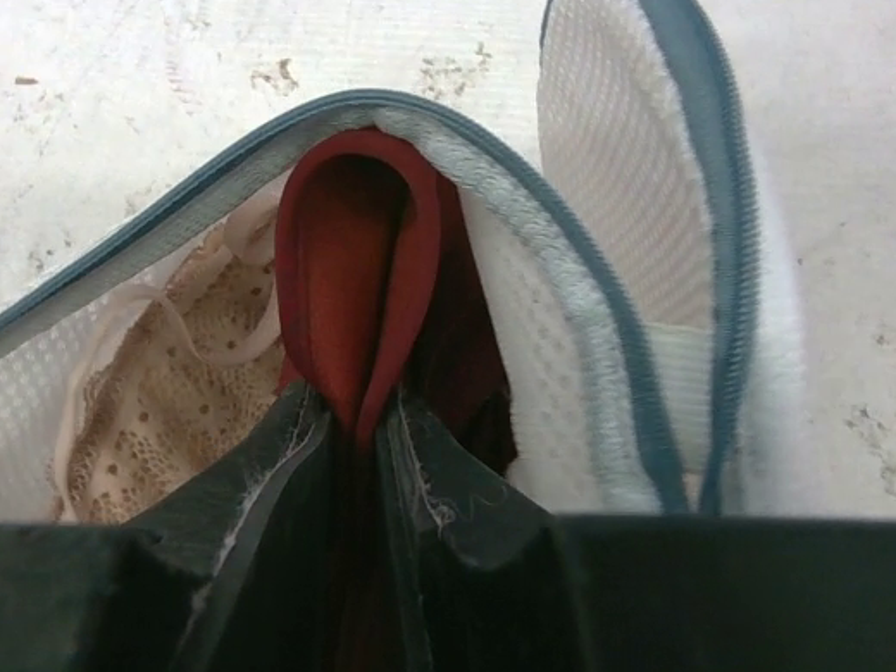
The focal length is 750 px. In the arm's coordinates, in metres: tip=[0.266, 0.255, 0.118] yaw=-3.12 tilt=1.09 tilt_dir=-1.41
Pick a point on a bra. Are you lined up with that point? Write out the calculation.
Bra: at (359, 264)
Spot straight below the gripper: (351, 397)
Gap right in the image ≈ 0.008 m
Gap up in the image ≈ 0.020 m
Image right, in the arm's axes = (cos(yaw), sin(yaw)) = (cos(-3.12), sin(-3.12)) = (-1.000, -0.022)
Image up, in the arm's axes = (-sin(yaw), cos(yaw)) = (0.022, -1.000)
Move = gap right × image right + gap up × image up = 0.008 × (-1.000, -0.022) + 0.020 × (0.022, -1.000) = (-0.008, -0.020) m
New position = tip + move = (0.266, 0.255) + (-0.008, -0.020) = (0.258, 0.235) m
Length of the move = √((-0.008)² + (-0.020)²) = 0.022 m
Lined up (within 0.02 m)? 0.022 ≥ 0.02, so no
